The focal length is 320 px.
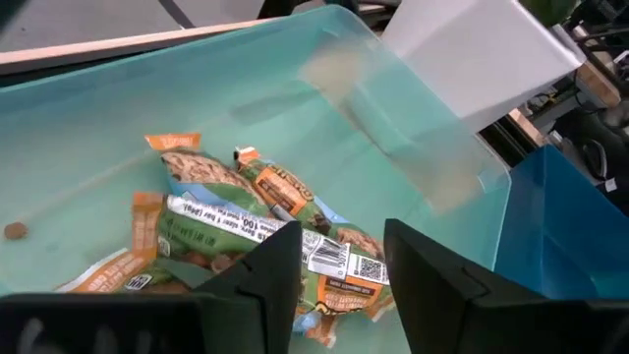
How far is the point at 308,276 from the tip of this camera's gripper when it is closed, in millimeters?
45

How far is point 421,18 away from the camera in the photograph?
232mm

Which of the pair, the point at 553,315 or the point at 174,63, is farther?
the point at 174,63

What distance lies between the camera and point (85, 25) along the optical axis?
1.247 meters

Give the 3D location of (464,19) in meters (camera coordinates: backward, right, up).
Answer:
(-0.206, 0.096, 0.105)

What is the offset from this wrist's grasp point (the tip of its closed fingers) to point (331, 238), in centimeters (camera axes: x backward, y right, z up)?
(-5.9, -0.2, -1.2)

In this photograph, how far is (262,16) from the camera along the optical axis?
1.225ft

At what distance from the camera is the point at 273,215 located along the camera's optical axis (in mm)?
166

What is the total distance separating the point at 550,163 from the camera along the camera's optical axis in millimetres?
325

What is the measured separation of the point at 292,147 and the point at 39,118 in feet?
0.483

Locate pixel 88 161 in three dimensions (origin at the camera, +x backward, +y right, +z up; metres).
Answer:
(-0.159, -0.115, 0.009)

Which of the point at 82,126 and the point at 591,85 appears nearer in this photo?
the point at 82,126

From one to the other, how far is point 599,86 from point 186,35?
5.575 ft

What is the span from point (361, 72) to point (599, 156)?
472 millimetres

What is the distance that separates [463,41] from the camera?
214 millimetres

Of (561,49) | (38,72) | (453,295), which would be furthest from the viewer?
(561,49)

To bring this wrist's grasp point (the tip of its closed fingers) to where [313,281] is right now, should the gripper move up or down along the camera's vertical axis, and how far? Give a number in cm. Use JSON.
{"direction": "down", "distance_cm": 2.7}

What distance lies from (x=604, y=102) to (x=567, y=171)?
1.424 m

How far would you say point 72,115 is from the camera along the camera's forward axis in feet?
0.413

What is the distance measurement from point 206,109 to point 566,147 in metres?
0.548

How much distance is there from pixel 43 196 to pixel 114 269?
5.1 centimetres

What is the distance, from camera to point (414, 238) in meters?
0.089

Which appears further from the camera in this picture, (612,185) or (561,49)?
(612,185)

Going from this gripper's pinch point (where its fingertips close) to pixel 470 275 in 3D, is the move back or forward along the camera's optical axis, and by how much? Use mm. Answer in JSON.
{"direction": "back", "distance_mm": 43}

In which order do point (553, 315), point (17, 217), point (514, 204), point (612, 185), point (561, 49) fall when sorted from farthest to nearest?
point (612, 185) > point (514, 204) > point (561, 49) > point (17, 217) > point (553, 315)

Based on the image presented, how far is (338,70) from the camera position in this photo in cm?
27.6

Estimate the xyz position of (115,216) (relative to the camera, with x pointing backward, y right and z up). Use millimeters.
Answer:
(-152, -97, -18)
